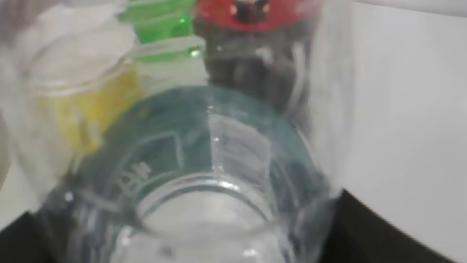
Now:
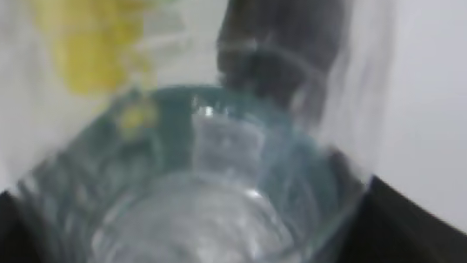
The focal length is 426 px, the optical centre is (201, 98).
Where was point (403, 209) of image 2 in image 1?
on the gripper
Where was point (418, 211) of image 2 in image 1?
on the gripper
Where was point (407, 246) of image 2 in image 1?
on the gripper
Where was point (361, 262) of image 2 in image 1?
on the gripper
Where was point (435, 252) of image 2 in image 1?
on the gripper
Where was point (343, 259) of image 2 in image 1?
on the gripper
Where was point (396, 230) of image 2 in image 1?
on the gripper
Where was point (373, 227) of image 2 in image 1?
on the gripper
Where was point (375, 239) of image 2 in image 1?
on the gripper
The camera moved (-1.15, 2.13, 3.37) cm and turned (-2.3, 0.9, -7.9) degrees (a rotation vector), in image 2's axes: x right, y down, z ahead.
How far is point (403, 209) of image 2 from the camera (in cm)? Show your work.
In image 1: it moves with the camera, so can't triangulate
Estimated depth ≈ 8.9 cm
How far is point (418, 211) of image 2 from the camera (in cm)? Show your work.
In image 1: it moves with the camera, so can't triangulate
Estimated depth ≈ 8.7 cm
